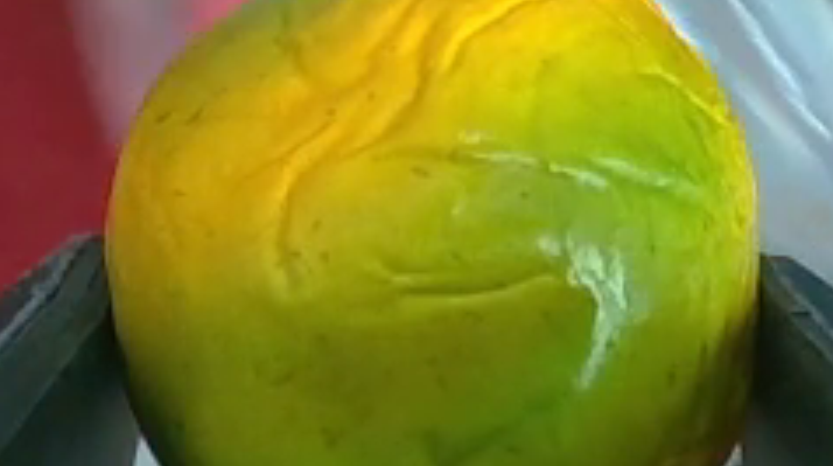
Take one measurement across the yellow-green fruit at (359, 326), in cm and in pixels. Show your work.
Physical size ≈ 5.9 cm
Endpoints: (156, 450), (727, 103)
Size in pixels = sqrt((727 - 156)^2 + (450 - 103)^2) = 668 px
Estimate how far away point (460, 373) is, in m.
0.11
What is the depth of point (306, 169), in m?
0.11
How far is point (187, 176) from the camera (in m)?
0.12
